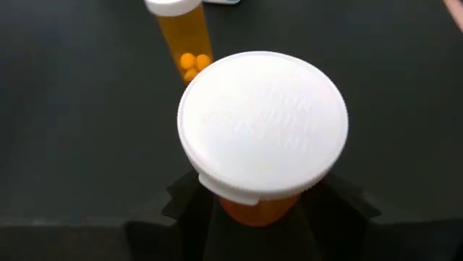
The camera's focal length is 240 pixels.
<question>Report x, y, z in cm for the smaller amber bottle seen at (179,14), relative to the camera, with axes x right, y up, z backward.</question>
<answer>(-2.4, 5.3, -10.3)</answer>
